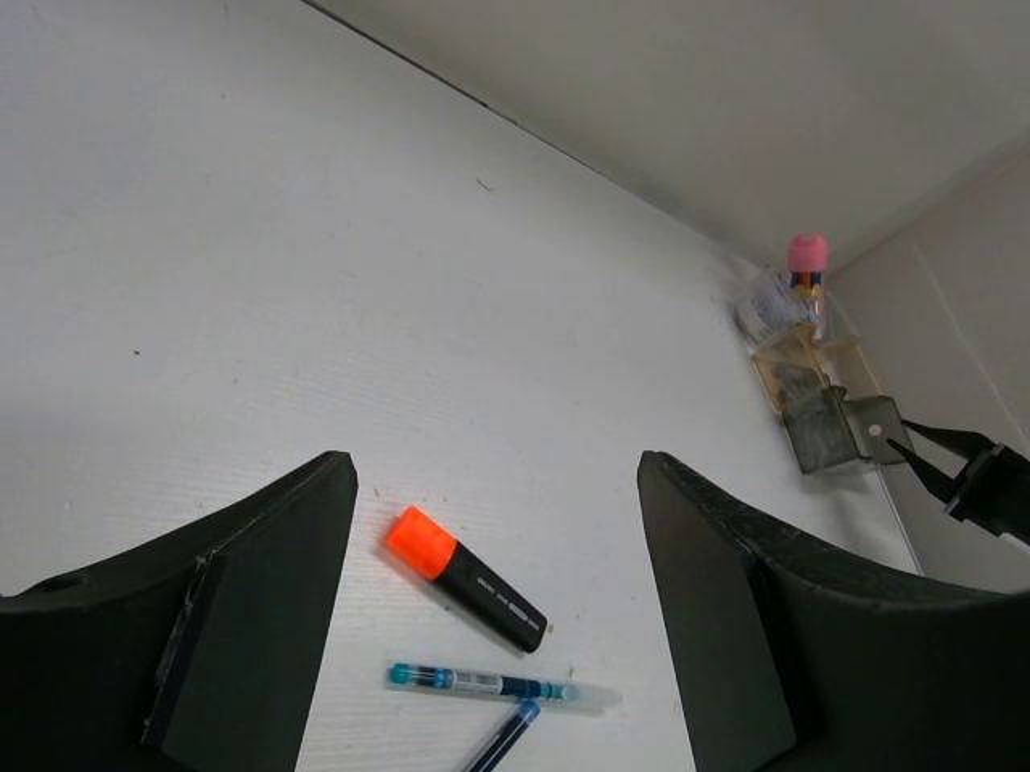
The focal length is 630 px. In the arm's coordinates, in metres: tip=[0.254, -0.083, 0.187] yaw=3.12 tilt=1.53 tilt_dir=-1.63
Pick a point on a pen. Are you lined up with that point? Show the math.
Pen: pixel (482, 682)
Where the gripper would land if it went straight down: (258, 635)
Error right in the picture ≈ 0.111 m
Error up in the picture ≈ -0.007 m
Picture right, in the arm's axes = (cos(yaw), sin(yaw)) = (cos(3.12), sin(3.12)) = (-1.000, 0.022)
Picture up, in the arm's axes = (-sin(yaw), cos(yaw)) = (-0.022, -1.000)
Move = error right · picture right + error up · picture up = 0.111 · (-1.000, 0.022) + (-0.007) · (-0.022, -1.000) = (-0.111, 0.009) m
Target = tip + move = (0.254, -0.083) + (-0.111, 0.009) = (0.143, -0.074) m
Length of the move = √((-0.111)² + 0.009²) = 0.111 m
Lined up (within 0.02 m)? 0.111 ≥ 0.02, so no
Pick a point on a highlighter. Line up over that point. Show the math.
Highlighter: pixel (467, 578)
Where the gripper would land if it went straight down: (258, 635)
Error right in the picture ≈ 0.095 m
Error up in the picture ≈ 0.041 m
Picture right, in the arm's axes = (cos(yaw), sin(yaw)) = (cos(3.12), sin(3.12)) = (-1.000, 0.022)
Picture up, in the arm's axes = (-sin(yaw), cos(yaw)) = (-0.022, -1.000)
Move = error right · picture right + error up · picture up = 0.095 · (-1.000, 0.022) + 0.041 · (-0.022, -1.000) = (-0.096, -0.039) m
Target = tip + move = (0.254, -0.083) + (-0.096, -0.039) = (0.158, -0.122) m
Length of the move = √((-0.096)² + (-0.039)²) = 0.104 m
Lined up before moving (within 0.02 m)? 0.104 ≥ 0.02, so no
